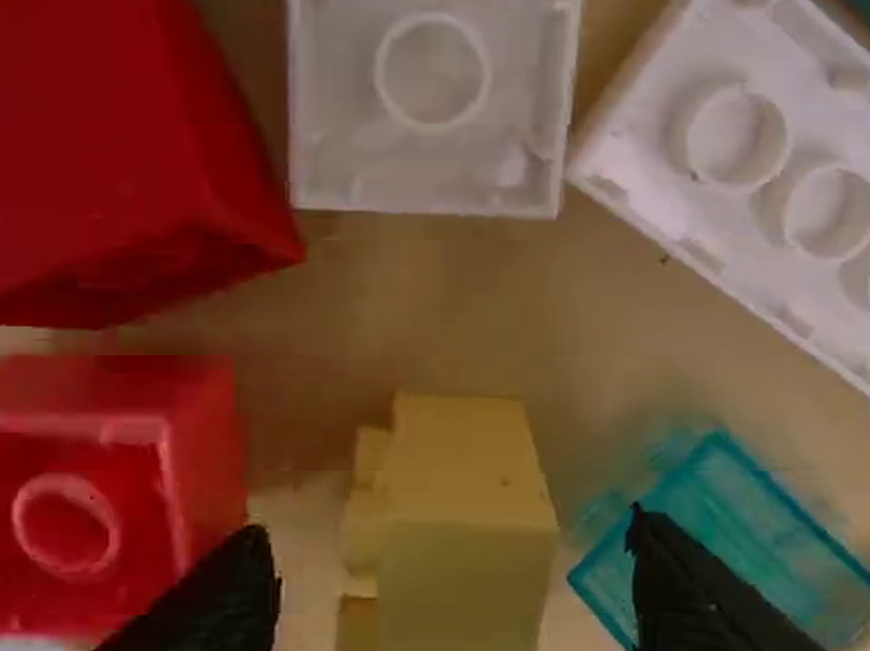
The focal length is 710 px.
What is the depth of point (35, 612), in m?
0.084
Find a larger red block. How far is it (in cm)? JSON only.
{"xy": [49, 137], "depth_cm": 6.6}
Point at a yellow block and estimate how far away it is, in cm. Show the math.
Pixel: (459, 586)
Edge pixels: (345, 558), (554, 572)
Size in the image = √((554 - 345)² + (572 - 558)²) = 209 px
True size ≈ 2.3 cm
Depth = focal length · true size / size in the image = 710 · 2.3 / 209 = 7.8 cm
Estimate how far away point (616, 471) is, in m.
0.110
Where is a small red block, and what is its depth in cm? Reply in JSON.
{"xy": [76, 487], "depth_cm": 7.9}
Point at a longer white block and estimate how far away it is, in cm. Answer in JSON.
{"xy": [852, 208], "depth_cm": 8.6}
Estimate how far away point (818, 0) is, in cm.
9.0
